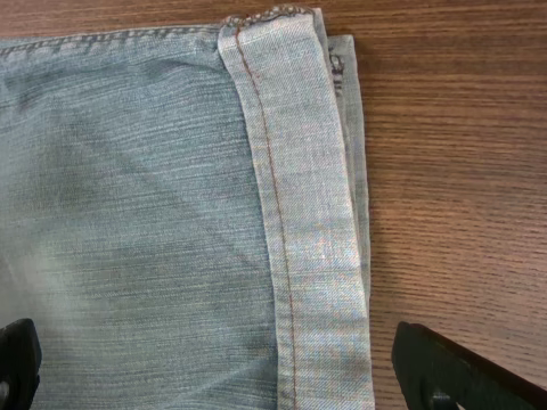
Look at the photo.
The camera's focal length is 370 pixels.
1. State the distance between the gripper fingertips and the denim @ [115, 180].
The gap between the jaw tips and the denim @ [115, 180] is about 10.1 cm.
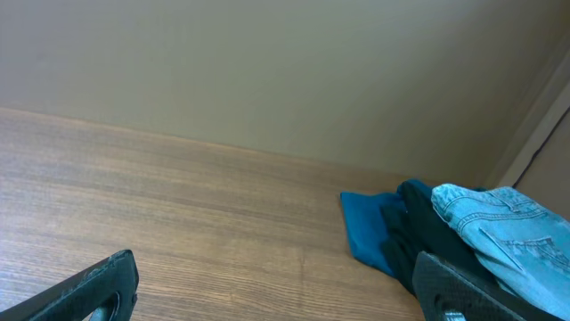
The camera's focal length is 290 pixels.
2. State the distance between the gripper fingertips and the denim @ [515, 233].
The gap between the jaw tips and the denim @ [515, 233] is about 43.9 cm.
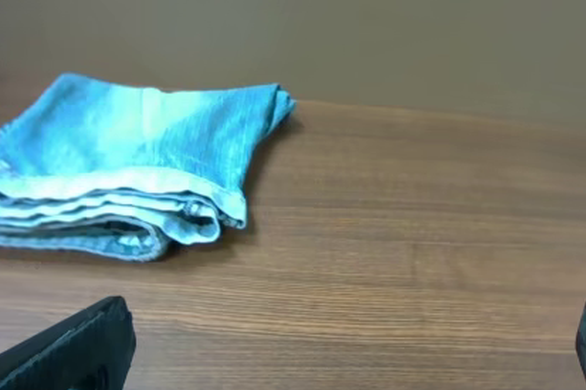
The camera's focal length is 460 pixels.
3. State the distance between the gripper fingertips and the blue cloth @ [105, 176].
The gap between the jaw tips and the blue cloth @ [105, 176] is about 29.8 cm.
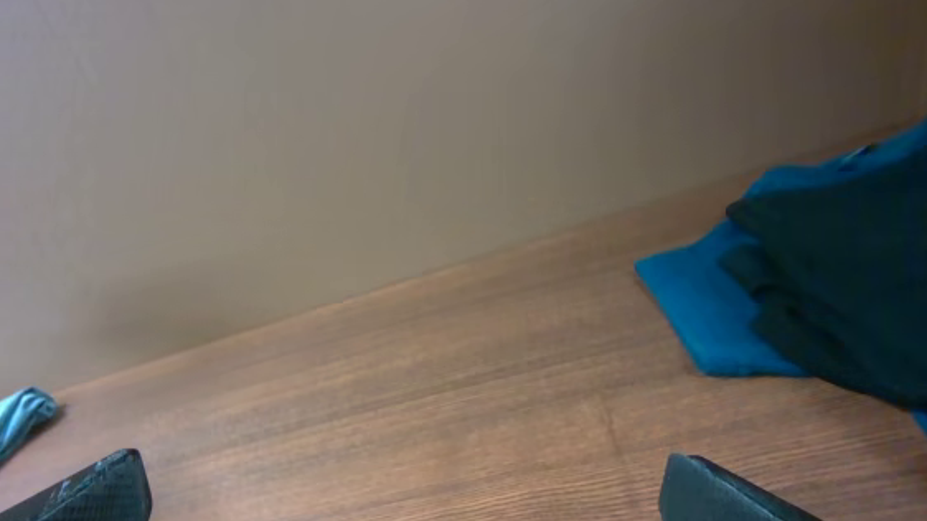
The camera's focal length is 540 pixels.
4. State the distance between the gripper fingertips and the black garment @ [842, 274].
The gap between the jaw tips and the black garment @ [842, 274] is about 33.0 cm.
